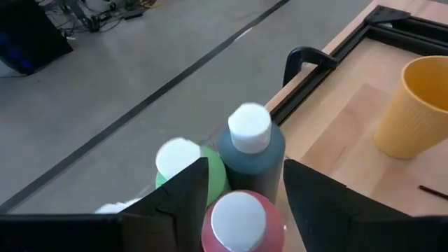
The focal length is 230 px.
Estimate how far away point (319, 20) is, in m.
1.923
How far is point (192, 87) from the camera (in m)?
1.628
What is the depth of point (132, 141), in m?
1.413
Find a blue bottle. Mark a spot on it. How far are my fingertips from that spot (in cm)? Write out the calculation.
Where the fingertips would meet: pixel (247, 167), depth: about 11.0 cm
Blue bottle: pixel (250, 143), depth: about 14.4 cm
Ahead = object depth - fingertip depth = 14.4 - 11.0 = 3.4 cm
Right of the fingertips: about 0.6 cm
Down from the fingertips: about -0.9 cm
Distance = sqrt(ahead^2 + right^2 + down^2) = sqrt(3.4^2 + 0.6^2 + (-0.9)^2) = 3.6 cm
